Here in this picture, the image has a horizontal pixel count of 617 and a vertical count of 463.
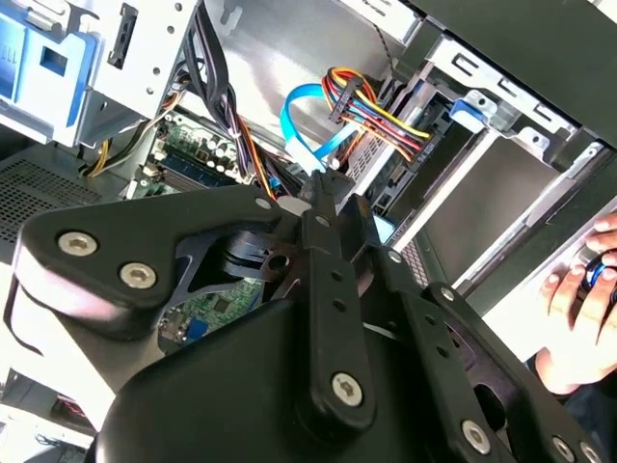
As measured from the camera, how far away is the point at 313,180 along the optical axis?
0.16 meters

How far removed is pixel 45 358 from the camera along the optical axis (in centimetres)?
7.2

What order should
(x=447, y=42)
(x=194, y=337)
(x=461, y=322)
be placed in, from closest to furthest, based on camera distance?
(x=461, y=322), (x=447, y=42), (x=194, y=337)

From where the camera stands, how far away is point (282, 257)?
4.48 inches

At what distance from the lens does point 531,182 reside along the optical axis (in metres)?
0.23

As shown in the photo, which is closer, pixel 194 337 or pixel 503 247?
pixel 503 247

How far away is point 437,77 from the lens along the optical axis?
20.2 cm

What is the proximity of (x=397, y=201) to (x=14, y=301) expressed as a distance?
0.18 metres

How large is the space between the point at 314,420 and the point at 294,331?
2.2 centimetres

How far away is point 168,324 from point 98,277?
16.26 inches

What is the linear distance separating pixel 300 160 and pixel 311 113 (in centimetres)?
18.8

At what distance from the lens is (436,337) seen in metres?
0.09

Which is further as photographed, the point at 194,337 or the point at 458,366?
the point at 194,337

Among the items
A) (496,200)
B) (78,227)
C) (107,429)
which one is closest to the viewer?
(107,429)

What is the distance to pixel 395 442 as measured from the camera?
2.62 inches

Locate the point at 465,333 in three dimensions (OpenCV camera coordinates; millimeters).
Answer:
(44, 29, 106)

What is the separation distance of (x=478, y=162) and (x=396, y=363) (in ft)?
0.86

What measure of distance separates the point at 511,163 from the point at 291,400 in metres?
0.26

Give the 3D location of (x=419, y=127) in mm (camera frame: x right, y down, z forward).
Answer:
(60, -54, 204)

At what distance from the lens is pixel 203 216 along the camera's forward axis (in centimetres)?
9.4

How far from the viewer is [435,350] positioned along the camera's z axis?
0.271ft

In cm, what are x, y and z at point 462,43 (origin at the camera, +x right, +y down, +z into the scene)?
(6.6, -7.9, 16.2)

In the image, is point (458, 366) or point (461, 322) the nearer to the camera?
point (458, 366)
